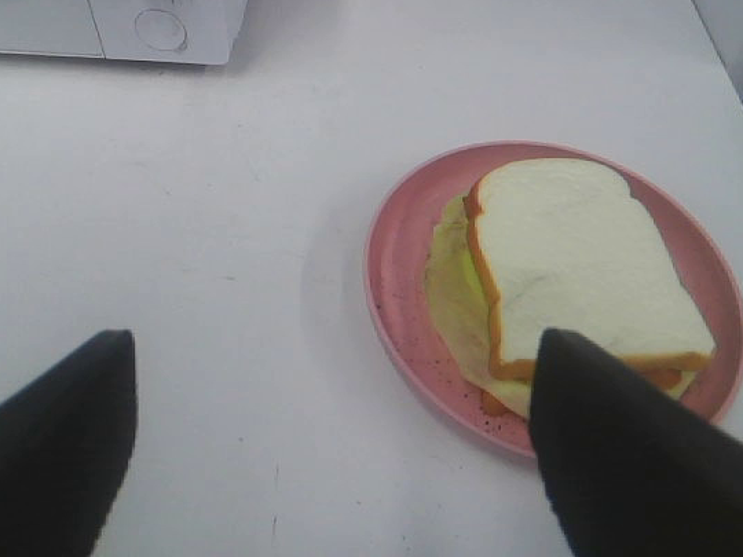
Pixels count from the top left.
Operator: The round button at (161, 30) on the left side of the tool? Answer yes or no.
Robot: Yes
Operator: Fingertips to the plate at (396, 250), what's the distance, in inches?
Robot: 11.8 inches
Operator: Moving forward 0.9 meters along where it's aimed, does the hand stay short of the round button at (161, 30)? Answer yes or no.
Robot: No
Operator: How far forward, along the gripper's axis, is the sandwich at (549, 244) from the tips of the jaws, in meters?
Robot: 0.240 meters
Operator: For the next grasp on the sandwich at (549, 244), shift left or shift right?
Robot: Right
